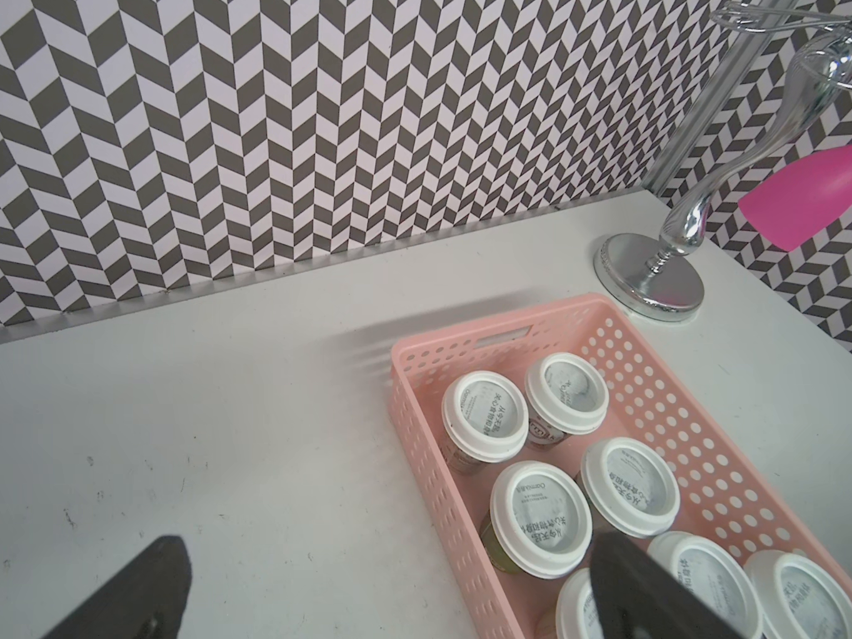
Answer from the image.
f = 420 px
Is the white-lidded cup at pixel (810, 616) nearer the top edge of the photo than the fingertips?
No.

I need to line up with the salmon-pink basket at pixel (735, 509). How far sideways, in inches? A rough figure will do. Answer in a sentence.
The lateral shift required before the jaws line up with the salmon-pink basket at pixel (735, 509) is 12 in to the right.

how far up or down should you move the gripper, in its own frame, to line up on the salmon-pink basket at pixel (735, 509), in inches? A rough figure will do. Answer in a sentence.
For the arm to point straight at the salmon-pink basket at pixel (735, 509), its up/down shift in the gripper frame is 9 in down.

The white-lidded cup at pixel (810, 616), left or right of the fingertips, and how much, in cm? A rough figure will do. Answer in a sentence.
The off-center distance of the white-lidded cup at pixel (810, 616) from the gripper centerline is 31 cm to the right.

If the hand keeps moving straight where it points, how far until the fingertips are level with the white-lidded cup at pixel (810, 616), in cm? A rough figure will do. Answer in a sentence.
In the pointing direction, the distance still to close between the jaws and the white-lidded cup at pixel (810, 616) is 10 cm.

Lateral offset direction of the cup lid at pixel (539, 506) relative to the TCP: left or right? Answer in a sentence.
To grasp the cup lid at pixel (539, 506), the jaws have to slide right.

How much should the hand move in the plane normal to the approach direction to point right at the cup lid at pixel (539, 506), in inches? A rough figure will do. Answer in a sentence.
Aligning the claw with the cup lid at pixel (539, 506) in the tool frame takes 5 in to the right and 7 in down.

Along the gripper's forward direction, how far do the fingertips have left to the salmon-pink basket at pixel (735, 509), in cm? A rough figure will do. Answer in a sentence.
The along-axis distance from the fingertips to the salmon-pink basket at pixel (735, 509) works out to 18 cm.

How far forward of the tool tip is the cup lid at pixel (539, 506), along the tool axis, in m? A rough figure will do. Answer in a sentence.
In the pointing direction, the distance still to close between the jaws and the cup lid at pixel (539, 506) is 0.15 m.

